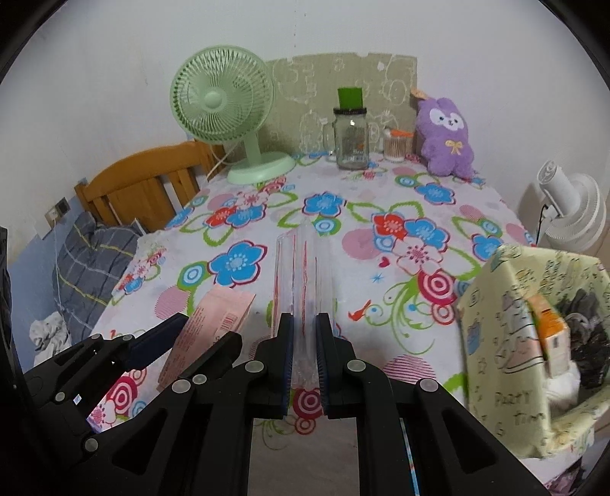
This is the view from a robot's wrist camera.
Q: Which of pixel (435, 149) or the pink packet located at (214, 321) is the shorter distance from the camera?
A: The pink packet located at (214, 321)
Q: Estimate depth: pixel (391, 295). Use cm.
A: About 23.9 centimetres
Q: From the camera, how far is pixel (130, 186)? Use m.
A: About 0.719 metres
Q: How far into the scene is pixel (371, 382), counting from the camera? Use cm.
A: About 6.8 centimetres
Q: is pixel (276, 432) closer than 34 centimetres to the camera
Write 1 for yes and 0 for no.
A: 1
